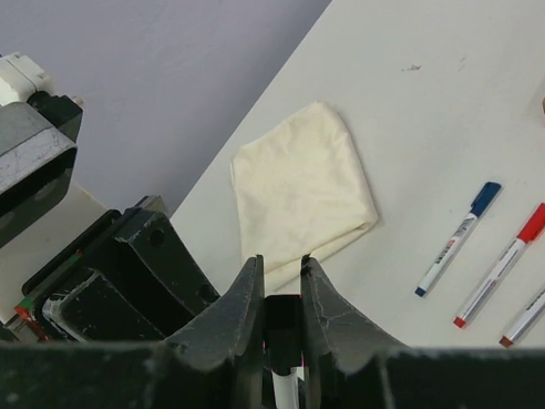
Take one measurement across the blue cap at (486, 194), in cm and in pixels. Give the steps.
True size ~ 3.9 cm
Opposite edges: (473, 213), (495, 183)
Size in pixels = sqrt((495 - 473)**2 + (213 - 183)**2) = 37 px
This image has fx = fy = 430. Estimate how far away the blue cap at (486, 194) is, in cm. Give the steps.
Distance = focal length * true size / size in pixels = 430 * 3.9 / 37 = 45.3 cm
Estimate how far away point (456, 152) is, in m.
0.49
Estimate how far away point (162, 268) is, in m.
0.17
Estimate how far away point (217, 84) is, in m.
0.78
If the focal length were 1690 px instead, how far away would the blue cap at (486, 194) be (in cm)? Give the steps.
Distance = focal length * true size / size in pixels = 1690 * 3.9 / 37 = 178.1 cm
